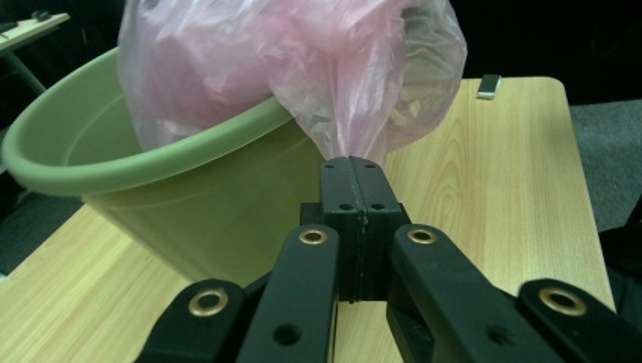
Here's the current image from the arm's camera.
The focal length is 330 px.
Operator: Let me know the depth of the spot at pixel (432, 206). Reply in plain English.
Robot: Its depth is about 32.6 centimetres.
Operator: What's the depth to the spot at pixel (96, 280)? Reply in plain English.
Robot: 35.8 centimetres.
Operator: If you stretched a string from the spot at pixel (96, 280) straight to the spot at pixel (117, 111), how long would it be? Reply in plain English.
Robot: It comes to 21.0 centimetres.
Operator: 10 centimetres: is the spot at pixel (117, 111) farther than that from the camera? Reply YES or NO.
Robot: YES
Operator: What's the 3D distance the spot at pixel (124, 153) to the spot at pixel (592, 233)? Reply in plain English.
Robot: Roughly 38.4 centimetres in a straight line.
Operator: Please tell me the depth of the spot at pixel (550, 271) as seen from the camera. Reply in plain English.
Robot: Its depth is about 25.5 centimetres.
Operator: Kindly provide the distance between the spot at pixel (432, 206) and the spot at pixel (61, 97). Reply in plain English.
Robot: The distance is about 31.7 centimetres.
